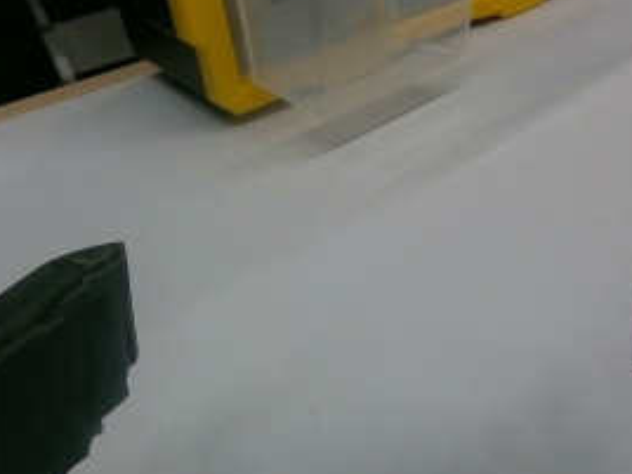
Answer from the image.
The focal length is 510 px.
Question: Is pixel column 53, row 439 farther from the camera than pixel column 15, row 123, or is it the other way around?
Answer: I'd go with pixel column 15, row 123.

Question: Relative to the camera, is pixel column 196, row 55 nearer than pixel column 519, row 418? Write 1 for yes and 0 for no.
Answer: 0

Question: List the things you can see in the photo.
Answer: A dark gripper finger, a white surface with a pale brown edge, and a yellow object with a clear plastic part are in view.

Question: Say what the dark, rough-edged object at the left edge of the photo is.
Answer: Most likely a gripper finger

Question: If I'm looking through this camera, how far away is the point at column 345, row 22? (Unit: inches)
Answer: It's 9.7 inches away.

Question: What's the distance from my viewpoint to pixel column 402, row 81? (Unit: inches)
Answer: The depth is 11.6 inches.

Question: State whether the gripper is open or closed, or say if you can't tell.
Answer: Can't tell; only one finger is visible

